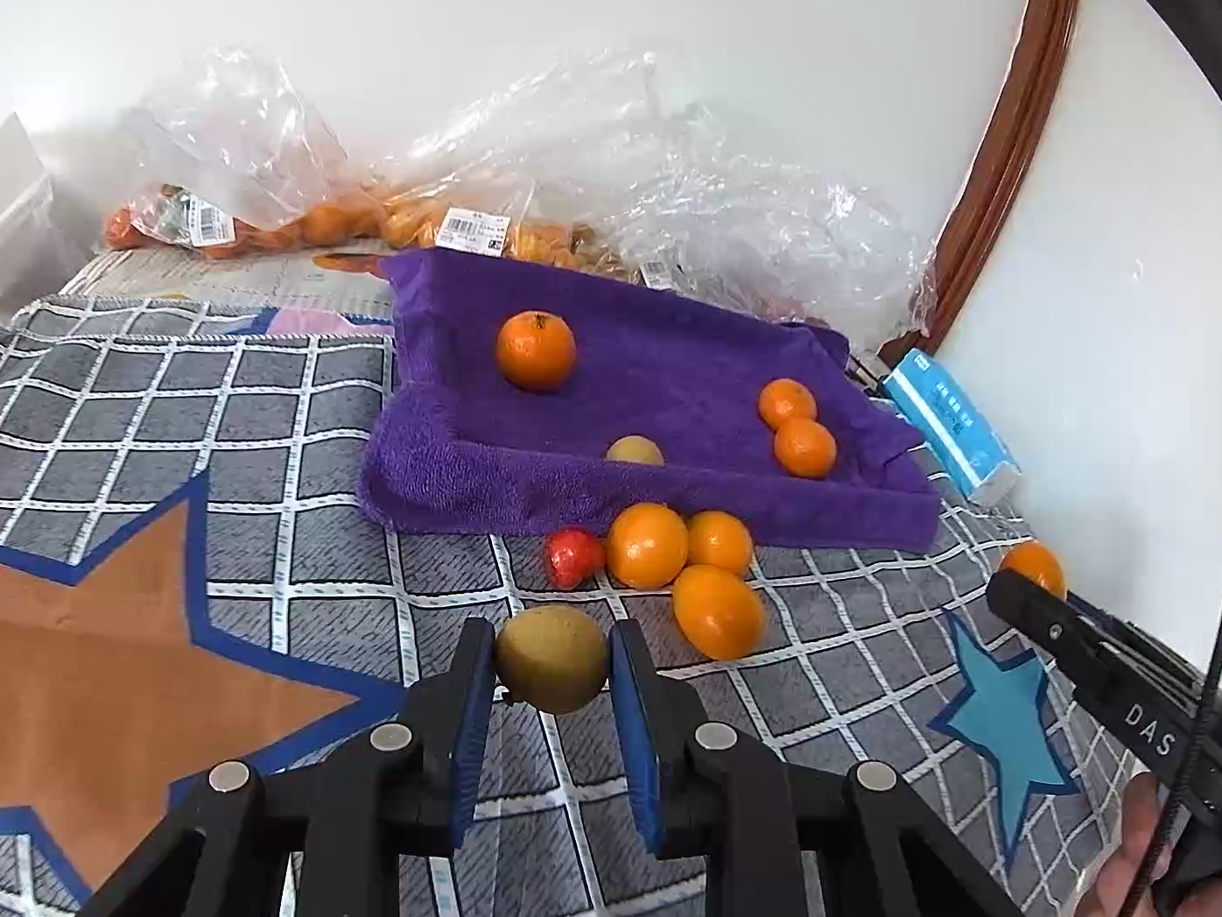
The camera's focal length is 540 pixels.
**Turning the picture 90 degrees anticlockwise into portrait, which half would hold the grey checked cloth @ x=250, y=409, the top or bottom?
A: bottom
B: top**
A: bottom

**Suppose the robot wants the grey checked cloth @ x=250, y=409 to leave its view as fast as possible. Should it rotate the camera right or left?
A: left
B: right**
B: right

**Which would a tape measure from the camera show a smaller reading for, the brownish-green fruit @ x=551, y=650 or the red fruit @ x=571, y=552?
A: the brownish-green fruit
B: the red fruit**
A: the brownish-green fruit

